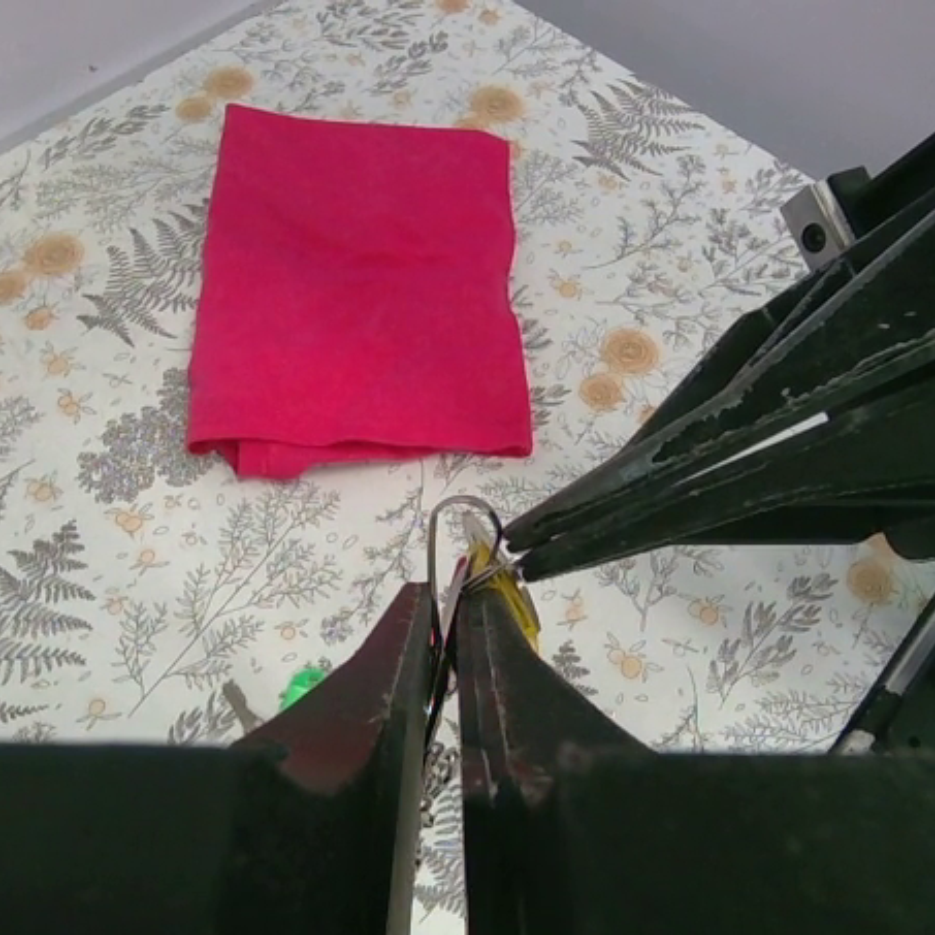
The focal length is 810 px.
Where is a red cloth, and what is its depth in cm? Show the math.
Pixel: (358, 335)
Edges: (203, 290), (509, 300)
Apparent span = sqrt((509 - 203)^2 + (300 - 290)^2) = 306 px
Physical span ≈ 20.4 cm
Distance = focal length * physical span / apparent span = 810 * 20.4 / 306 = 54.0 cm
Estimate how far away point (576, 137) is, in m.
0.64
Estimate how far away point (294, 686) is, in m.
0.43
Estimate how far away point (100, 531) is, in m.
0.47
